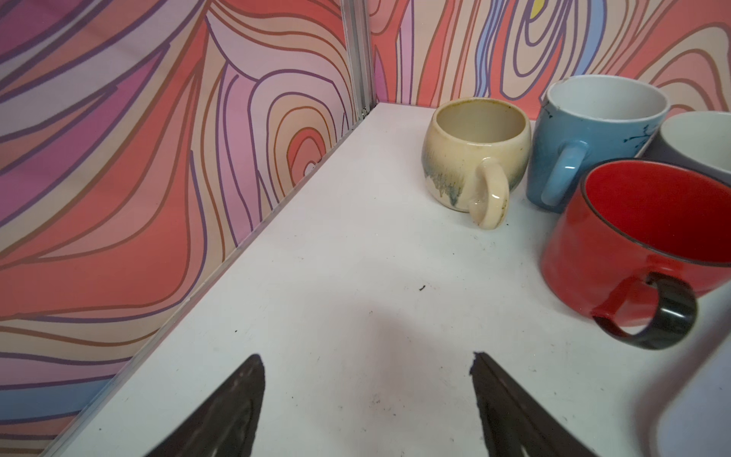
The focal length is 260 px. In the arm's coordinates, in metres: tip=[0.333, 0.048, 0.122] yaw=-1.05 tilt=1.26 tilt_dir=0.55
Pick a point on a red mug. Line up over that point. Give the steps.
Red mug: pixel (638, 251)
Spot straight below the gripper: (378, 431)
Error right in the picture: about 0.153 m
Error up in the picture: about 0.060 m
Picture right, in the arm's axes = (cos(yaw), sin(yaw)) = (cos(-1.05), sin(-1.05)) = (0.498, -0.867)
Picture up, in the arm's axes = (-sin(yaw), cos(yaw)) = (0.867, 0.498)
Move = error right * picture right + error up * picture up = 0.153 * (0.498, -0.867) + 0.060 * (0.867, 0.498) = (0.128, -0.103) m
Goal = tip + move = (0.333, 0.048) + (0.128, -0.103) = (0.461, -0.055) m
Length of the move = sqrt(0.128^2 + (-0.103)^2) = 0.164 m
Lined up before the move (within 0.02 m)? 0.164 >= 0.02, so no
